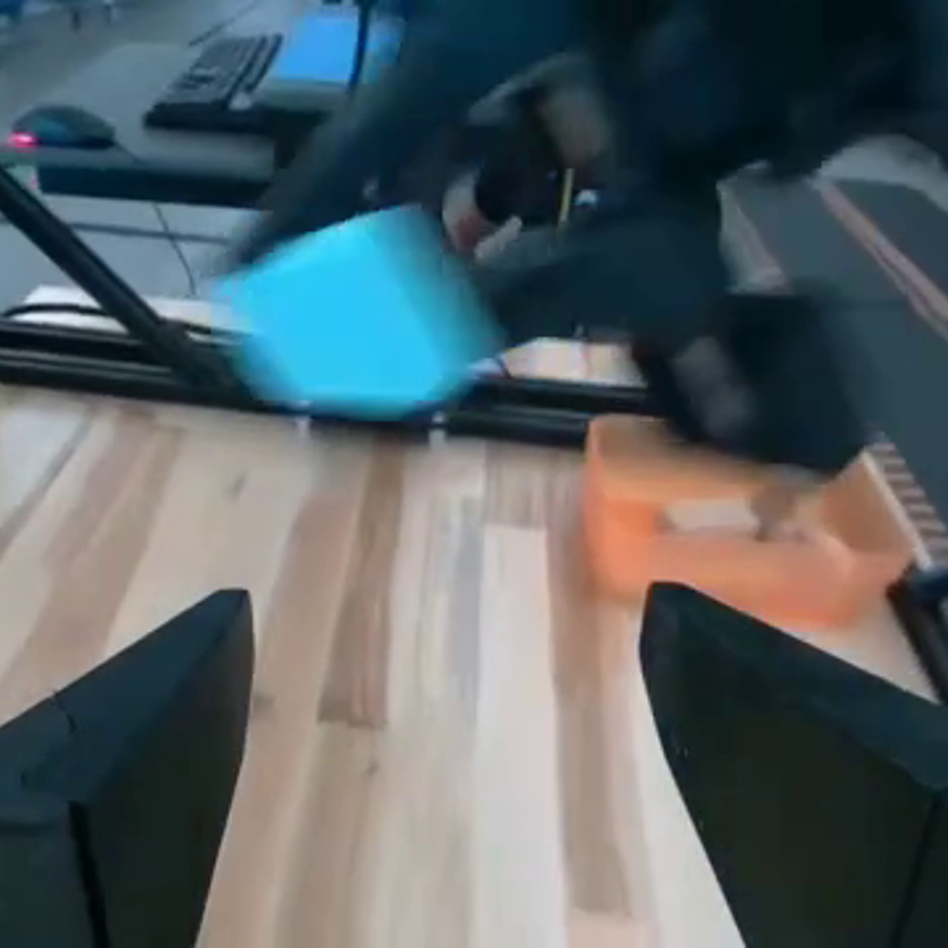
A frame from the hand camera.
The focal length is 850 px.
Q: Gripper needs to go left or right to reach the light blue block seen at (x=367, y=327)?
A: left
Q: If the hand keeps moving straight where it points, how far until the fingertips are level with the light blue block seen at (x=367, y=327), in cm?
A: 6.0 centimetres
